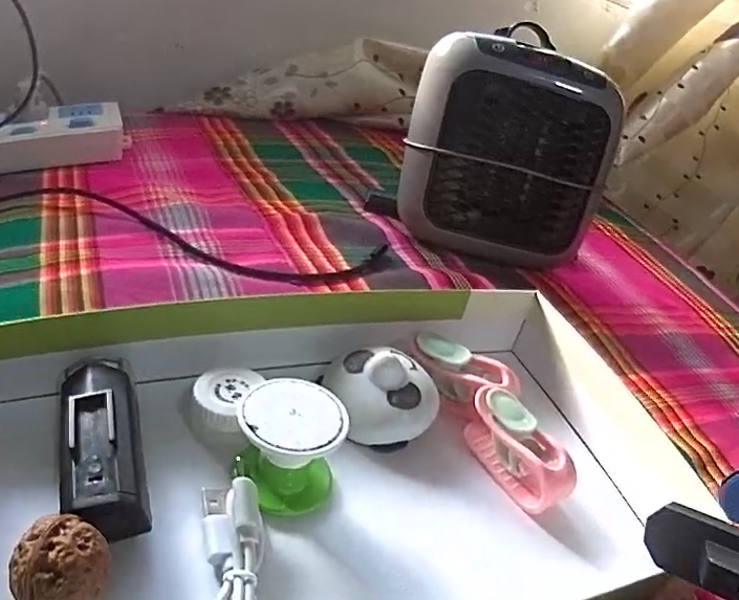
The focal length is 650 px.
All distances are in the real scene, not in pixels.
Query: Between pixel [686, 280] and pixel [226, 506], what's the distance? Roughly is fine.
Result: 42 cm
Query: Checking: how far is pixel [365, 529] from my camera right now? Roughly is fine.
Result: 20 cm
Query: Depth comparison between pixel [521, 548] and pixel [507, 40]: which is farther?
Result: pixel [507, 40]
